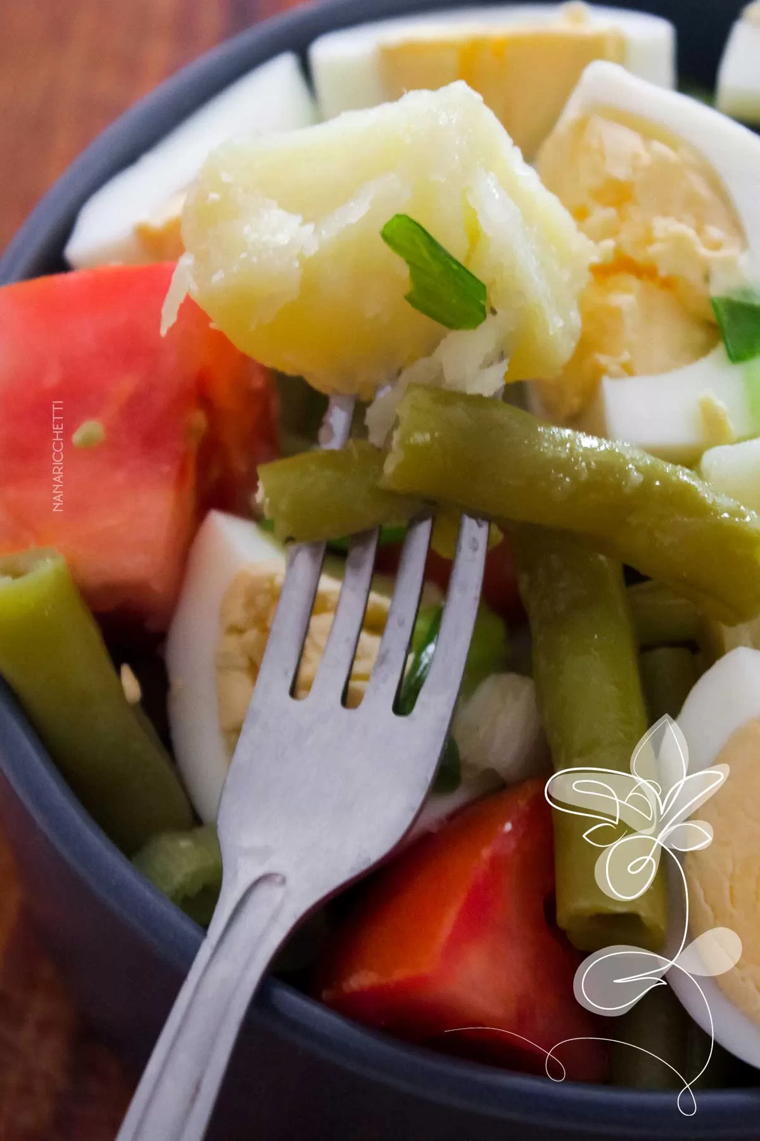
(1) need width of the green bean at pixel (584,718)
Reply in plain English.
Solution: Best guess: 1.2 centimetres.
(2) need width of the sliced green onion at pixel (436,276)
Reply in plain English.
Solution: Best guess: 0.7 centimetres.
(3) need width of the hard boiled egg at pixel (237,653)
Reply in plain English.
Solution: Best guess: 3.4 centimetres.
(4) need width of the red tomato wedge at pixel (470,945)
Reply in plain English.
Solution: Best guess: 2.7 centimetres.
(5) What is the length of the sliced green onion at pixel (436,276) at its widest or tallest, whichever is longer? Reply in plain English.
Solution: Estimated 1.5 centimetres.
